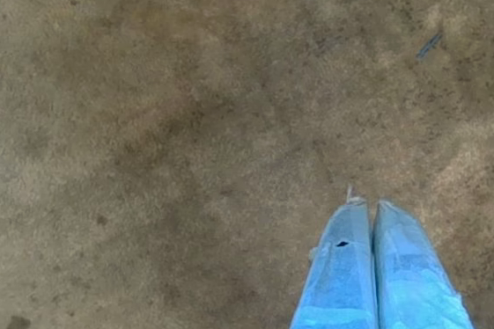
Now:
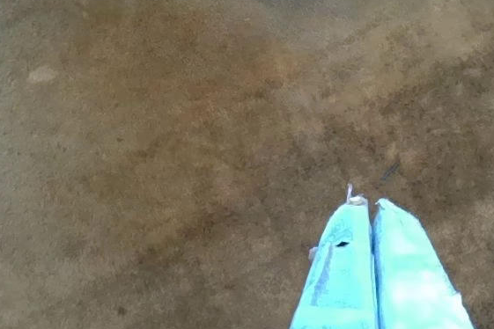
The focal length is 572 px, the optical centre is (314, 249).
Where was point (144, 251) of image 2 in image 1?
[121, 149]
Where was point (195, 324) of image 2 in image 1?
[188, 235]
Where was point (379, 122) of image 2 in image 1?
out of view
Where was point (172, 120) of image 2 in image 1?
out of view
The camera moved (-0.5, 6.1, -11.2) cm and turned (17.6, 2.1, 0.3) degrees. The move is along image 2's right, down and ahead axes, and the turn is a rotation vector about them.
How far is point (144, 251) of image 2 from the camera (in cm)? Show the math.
Match in image 1: (121, 149)
Lens distortion: small
Without the rotation = (121, 149) rotated by (-17.6, -2.1, -0.3) degrees = (98, 327)
Shift in y = 327 − 251 = 76 px
Pixels from centre = 327 − 249 = 78 px
Depth = (focal length × move down − pixels from centre × move ahead) ÷ shift = (572 × 6.1 − 78 × (-11.2)) ÷ 76 = (3489.2 − (-873.6)) ÷ 76 = 4362.8 ÷ 76 = 57.4 cm
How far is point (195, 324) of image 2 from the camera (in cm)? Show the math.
Match in image 1: (188, 235)
Lens distortion: small
Without the rotation = (188, 235) rotated by (-17.6, -2.1, -0.3) degrees = (160, 417)
Shift in y = 417 − 324 = 93 px
Pixels from centre = 417 − 249 = 168 px
Depth = (focal length × move down − pixels from centre × move ahead) ÷ shift = (572 × 6.1 − 168 × (-11.2)) ÷ 93 = (3489.2 − (-1881.6)) ÷ 93 = 5370.8 ÷ 93 = 57.8 cm
